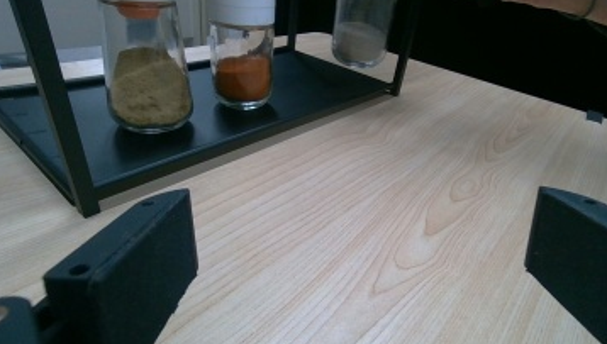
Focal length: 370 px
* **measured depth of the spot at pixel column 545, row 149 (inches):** 17
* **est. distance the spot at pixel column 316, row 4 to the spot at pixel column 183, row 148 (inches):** 39
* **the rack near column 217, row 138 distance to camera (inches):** 14
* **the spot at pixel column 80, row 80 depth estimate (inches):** 17
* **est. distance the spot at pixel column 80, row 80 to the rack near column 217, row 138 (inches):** 8
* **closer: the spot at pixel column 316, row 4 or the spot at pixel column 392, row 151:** spot at pixel column 392, row 151
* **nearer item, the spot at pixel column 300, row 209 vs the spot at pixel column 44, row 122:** spot at pixel column 300, row 209
